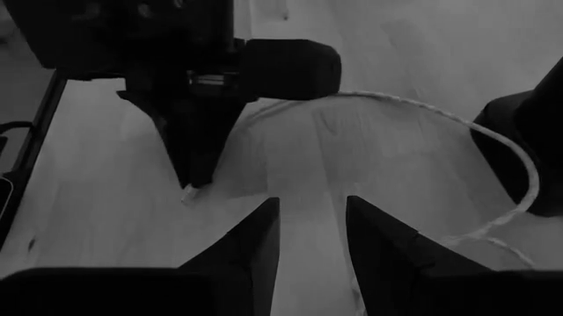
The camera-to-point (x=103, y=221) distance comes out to 21 cm.
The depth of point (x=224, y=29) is 16 cm.
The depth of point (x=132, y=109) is 26 cm.
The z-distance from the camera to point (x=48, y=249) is 20 cm.
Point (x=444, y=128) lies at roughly 21 cm from the camera.
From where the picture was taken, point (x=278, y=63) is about 13 cm away.
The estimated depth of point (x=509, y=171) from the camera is 18 cm.
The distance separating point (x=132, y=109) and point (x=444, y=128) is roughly 27 cm.
